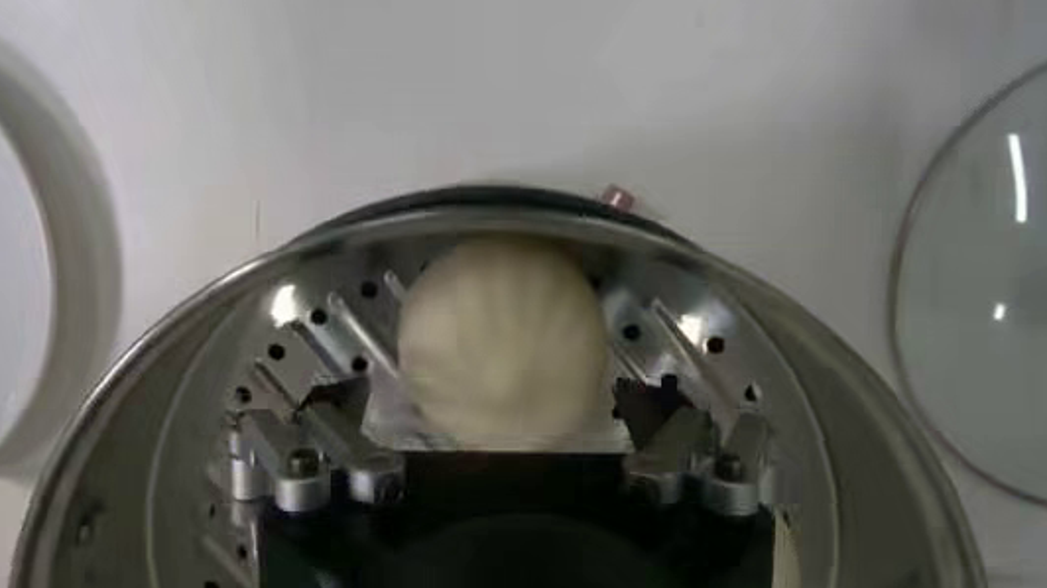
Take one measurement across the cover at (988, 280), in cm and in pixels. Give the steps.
Real size: about 23.3 cm
Opposite edges: (988, 103), (988, 478)
Size in pixels = 478 - 103 = 375 px
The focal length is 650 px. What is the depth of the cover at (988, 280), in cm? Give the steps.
Depth = focal length * real size / size in pixels = 650 * 23.3 / 375 = 40.4 cm
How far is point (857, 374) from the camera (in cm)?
17.4
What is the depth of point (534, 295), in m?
0.208
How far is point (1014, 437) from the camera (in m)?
0.398
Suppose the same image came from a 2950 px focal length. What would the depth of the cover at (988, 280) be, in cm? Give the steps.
Depth = focal length * real size / size in pixels = 2950 * 23.3 / 375 = 183.3 cm
